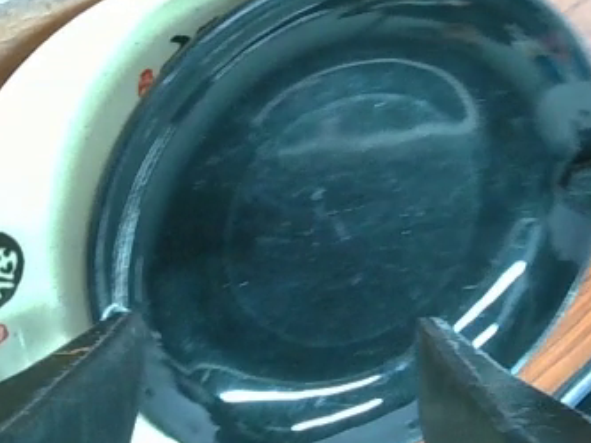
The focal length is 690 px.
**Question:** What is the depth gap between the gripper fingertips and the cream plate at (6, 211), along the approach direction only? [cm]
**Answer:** 1.5 cm more.

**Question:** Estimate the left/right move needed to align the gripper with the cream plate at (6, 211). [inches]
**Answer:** 2.2 in to the left, approximately.

